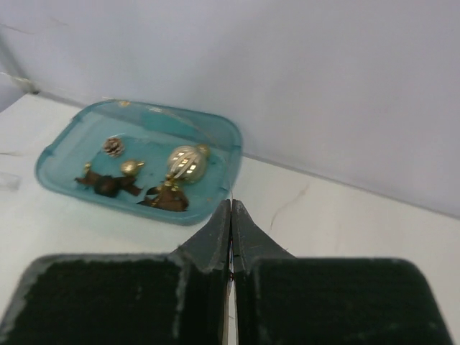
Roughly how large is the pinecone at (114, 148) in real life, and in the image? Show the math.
Real span ≈ 4.4 cm
Opposite edges: (106, 139), (120, 154)
Apparent span = sqrt((120 - 106)^2 + (154 - 139)^2) = 21 px
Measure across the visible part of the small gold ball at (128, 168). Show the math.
Real span ≈ 4.0 cm
Opposite edges: (120, 168), (140, 168)
Apparent span = 140 - 120 = 20 px
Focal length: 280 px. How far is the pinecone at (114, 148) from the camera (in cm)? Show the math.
Depth = focal length * real span / apparent span = 280 * 4.4 / 21 = 58.7 cm
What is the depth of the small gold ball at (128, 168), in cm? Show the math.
Depth = focal length * real span / apparent span = 280 * 4.0 / 20 = 56.0 cm
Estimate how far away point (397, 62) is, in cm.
37.9
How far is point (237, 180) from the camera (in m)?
0.59
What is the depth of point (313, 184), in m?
0.58
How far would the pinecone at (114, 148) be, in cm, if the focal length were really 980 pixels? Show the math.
Depth = focal length * real span / apparent span = 980 * 4.4 / 21 = 205.3 cm
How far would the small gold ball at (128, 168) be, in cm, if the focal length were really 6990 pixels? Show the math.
Depth = focal length * real span / apparent span = 6990 * 4.0 / 20 = 1398.0 cm
